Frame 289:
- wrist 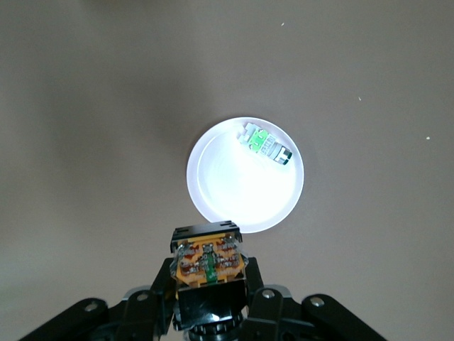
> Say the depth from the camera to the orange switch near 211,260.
0.137 m.
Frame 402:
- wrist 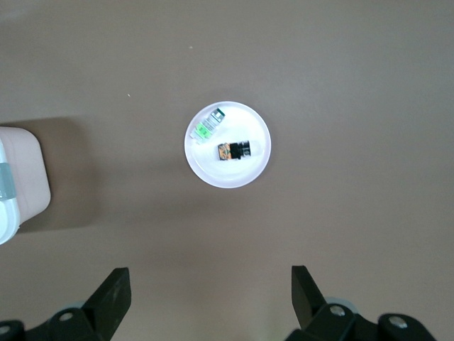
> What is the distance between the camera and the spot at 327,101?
0.582 m.
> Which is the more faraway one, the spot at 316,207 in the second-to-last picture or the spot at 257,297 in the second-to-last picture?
The spot at 316,207 in the second-to-last picture.
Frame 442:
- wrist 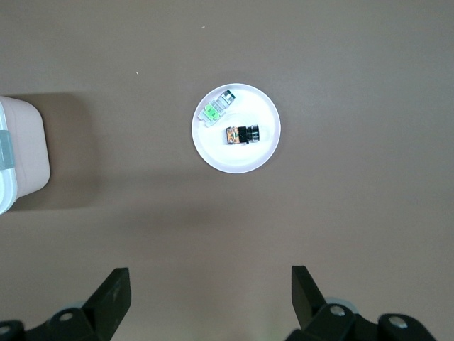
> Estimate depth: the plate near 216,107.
0.555 m.
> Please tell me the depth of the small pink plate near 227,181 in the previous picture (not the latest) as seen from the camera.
0.611 m.
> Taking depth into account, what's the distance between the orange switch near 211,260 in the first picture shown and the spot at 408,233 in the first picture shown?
0.453 m.
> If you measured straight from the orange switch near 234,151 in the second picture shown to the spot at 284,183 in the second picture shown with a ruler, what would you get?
0.133 m.
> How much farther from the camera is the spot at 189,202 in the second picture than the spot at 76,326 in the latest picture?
0.533 m.
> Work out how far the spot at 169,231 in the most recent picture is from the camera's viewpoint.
0.628 m.
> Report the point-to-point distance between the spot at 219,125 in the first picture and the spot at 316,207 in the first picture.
0.209 m.
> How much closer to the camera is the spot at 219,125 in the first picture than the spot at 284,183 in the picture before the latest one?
0.191 m.
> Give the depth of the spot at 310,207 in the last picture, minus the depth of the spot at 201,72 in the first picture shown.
0.177 m.
